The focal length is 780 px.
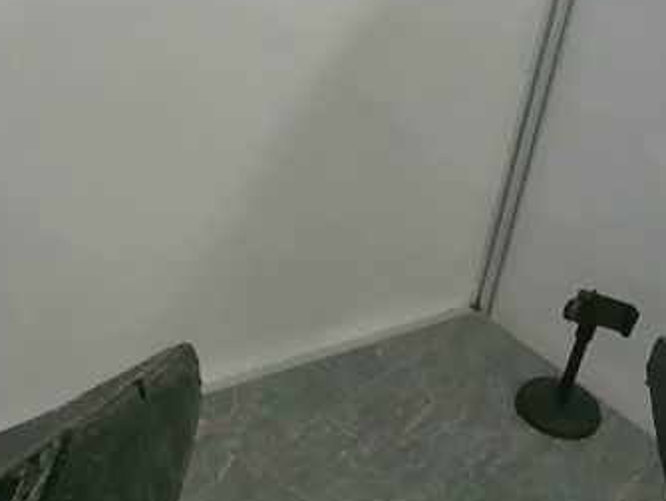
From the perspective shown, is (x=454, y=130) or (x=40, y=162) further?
(x=454, y=130)

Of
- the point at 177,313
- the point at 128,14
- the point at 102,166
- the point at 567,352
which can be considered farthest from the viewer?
the point at 567,352

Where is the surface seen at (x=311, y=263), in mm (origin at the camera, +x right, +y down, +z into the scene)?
(-25, 16, 990)

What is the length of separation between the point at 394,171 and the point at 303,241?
150 mm

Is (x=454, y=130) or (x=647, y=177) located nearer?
(x=647, y=177)

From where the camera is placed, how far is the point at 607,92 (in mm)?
988

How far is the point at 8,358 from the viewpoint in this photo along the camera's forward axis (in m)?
0.81

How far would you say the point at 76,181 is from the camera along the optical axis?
2.503ft

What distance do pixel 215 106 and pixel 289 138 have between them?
0.335 ft

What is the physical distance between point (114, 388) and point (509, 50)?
3.224ft

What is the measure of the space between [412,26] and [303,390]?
45.4 cm

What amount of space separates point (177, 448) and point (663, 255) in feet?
3.06

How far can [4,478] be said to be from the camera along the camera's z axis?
0.294ft

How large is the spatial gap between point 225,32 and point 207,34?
0.063 feet

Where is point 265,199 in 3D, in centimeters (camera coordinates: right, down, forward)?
(-7.4, -5.7, 90.2)

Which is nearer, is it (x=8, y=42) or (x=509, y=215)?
(x=8, y=42)

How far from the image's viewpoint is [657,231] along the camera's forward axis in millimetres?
957

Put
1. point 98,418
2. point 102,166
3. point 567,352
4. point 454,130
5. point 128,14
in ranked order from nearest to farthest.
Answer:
point 98,418 < point 128,14 < point 102,166 < point 454,130 < point 567,352

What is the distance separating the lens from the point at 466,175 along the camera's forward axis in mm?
1086

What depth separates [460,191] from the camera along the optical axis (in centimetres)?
109.4

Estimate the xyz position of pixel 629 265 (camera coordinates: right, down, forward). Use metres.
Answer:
(0.395, 0.020, 0.999)

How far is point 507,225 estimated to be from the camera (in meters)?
1.16

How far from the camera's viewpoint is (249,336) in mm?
985
